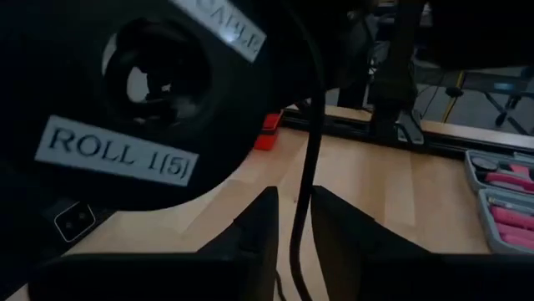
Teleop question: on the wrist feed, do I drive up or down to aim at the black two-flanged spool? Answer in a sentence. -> Move the hand up.
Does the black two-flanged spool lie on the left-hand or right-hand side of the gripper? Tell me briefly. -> Going by the photo, left.
